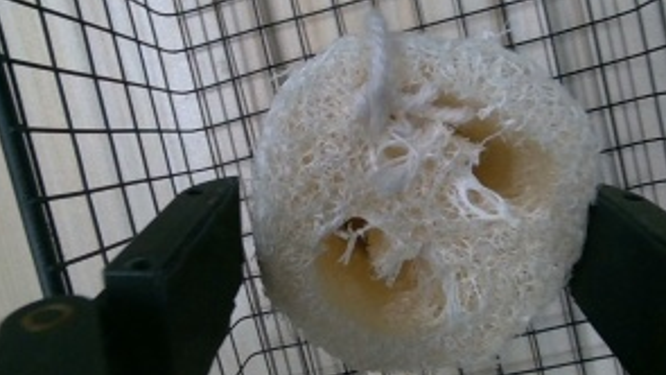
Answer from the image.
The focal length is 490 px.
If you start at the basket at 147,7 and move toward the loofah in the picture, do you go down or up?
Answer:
down
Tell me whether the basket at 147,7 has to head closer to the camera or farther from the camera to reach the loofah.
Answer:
closer
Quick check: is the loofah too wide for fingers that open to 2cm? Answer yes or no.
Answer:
yes
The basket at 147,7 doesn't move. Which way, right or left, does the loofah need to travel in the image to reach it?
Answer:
left
